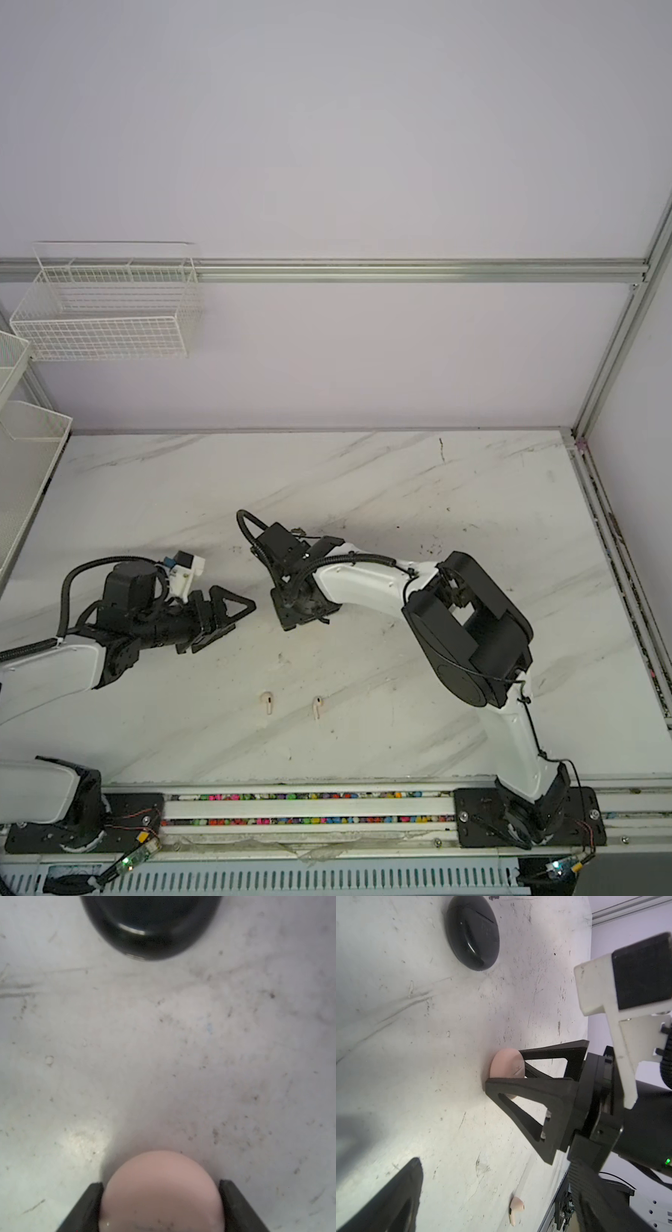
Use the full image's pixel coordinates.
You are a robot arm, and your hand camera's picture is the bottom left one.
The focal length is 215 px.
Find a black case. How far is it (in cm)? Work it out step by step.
Location: (150, 921)
Endpoints: (91, 922), (209, 922)
Size in pixels = 209 - 91 = 118 px
Real size ≈ 3.9 cm
Depth = focal length · real size / size in pixels = 215 · 3.9 / 118 = 7.1 cm
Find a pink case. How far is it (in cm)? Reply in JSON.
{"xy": [160, 1215], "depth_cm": 7.5}
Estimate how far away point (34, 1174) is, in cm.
10.2
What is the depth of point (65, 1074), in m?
0.09
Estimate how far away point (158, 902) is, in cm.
6.5
